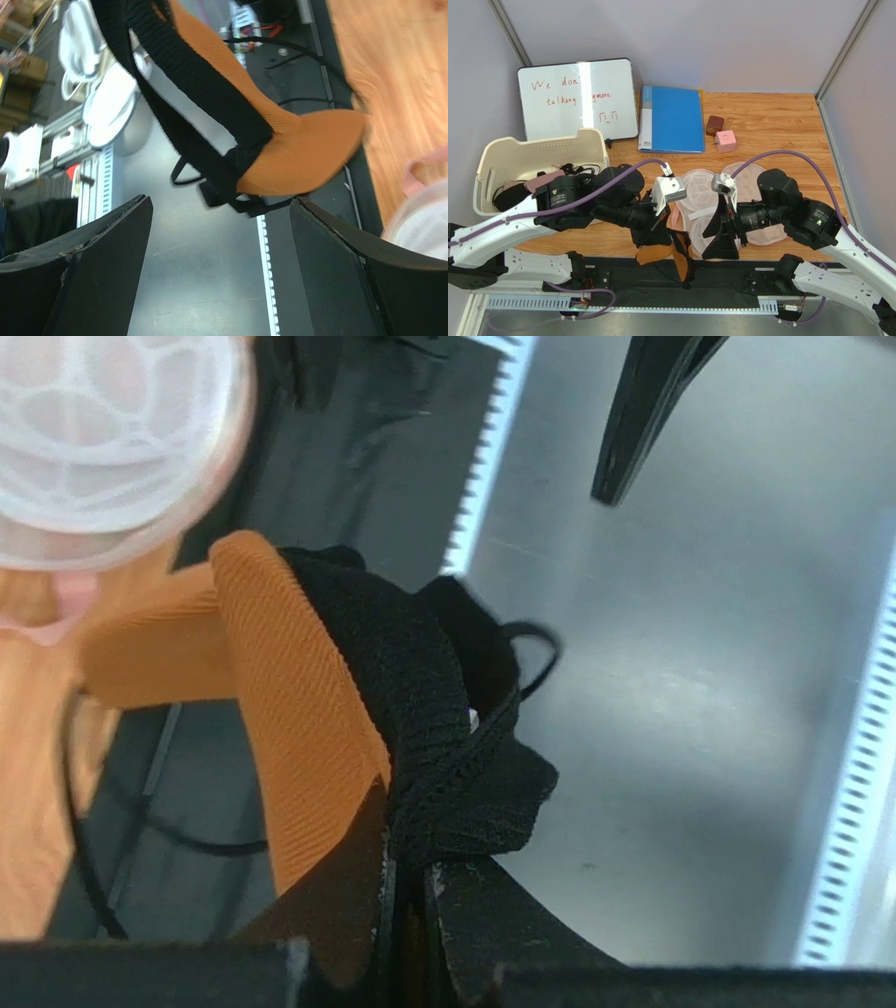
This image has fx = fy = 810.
Distance, the bra seen at (x=305, y=686) to pixel (x=779, y=430) (centimetres)? A rough figure will do. Just the number.
52

Tell me the distance between the camera and the bra seen at (x=305, y=686). Use centimetres. A rough figure will do. Just the number.
15

From where this photo was taken, how far away is pixel (x=86, y=341) (centimetres)? A rough figure will do. Just the number.
39

Is pixel (x=154, y=430) nearer to the point the photo was taken from than pixel (x=646, y=519)? Reply YES or NO.
YES.

Check whether the distance from the camera to pixel (x=567, y=437) is below 20 cm. Reply YES or NO.
NO.

